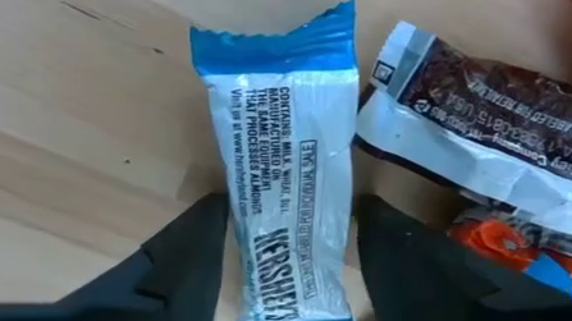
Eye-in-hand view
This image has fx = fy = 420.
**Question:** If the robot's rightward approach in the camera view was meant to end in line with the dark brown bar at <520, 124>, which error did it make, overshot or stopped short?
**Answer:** stopped short

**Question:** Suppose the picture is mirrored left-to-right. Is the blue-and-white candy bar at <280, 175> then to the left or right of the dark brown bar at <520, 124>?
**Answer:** right

